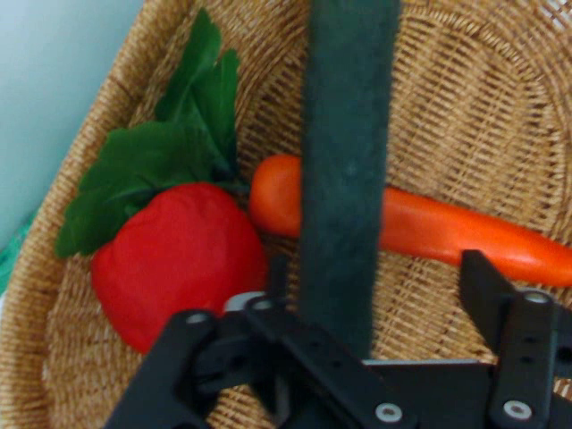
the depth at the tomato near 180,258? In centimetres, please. 22.8 cm
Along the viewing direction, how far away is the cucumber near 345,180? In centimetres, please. 20.7 cm
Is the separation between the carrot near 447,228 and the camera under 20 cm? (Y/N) N
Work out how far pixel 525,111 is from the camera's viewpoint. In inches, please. 10.9 in
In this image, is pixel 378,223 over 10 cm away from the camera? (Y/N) Y
